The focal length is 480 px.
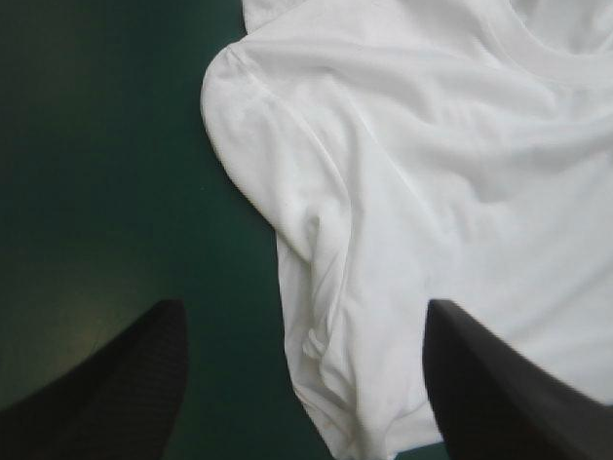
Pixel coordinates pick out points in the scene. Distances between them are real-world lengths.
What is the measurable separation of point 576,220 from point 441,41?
14.6 cm

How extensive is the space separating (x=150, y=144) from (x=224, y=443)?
189 mm

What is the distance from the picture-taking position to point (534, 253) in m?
0.31

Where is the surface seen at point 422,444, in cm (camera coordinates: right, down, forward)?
(6.8, 12.7, 29.4)

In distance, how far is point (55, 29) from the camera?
0.31m

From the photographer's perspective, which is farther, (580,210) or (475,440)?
(580,210)

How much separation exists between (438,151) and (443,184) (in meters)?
0.02

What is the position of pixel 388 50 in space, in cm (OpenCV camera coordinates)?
(5.4, -12.0, 31.7)

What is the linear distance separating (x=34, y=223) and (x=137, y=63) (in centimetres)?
12.0

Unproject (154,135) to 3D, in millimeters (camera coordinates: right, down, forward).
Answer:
(-97, -60, 307)

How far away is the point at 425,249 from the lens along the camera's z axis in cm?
30.2

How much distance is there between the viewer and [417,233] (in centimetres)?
30.3

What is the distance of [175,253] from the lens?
301 millimetres

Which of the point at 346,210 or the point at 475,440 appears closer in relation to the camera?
the point at 475,440

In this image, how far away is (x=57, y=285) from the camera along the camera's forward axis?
0.30 meters

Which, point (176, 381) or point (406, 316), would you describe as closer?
point (176, 381)

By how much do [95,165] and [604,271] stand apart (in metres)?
0.33

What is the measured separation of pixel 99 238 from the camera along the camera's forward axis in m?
0.30

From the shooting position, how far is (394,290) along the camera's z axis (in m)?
0.29

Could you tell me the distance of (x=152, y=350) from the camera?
9.6cm

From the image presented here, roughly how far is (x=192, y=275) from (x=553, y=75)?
0.883 ft
